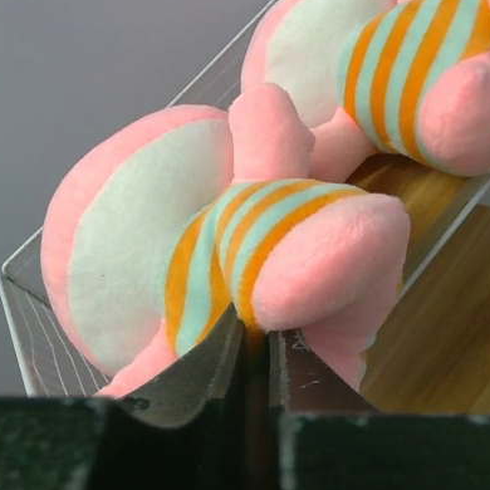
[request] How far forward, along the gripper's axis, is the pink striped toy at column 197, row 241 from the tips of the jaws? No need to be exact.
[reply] 2 cm.
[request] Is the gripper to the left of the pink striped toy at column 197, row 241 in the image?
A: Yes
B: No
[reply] B
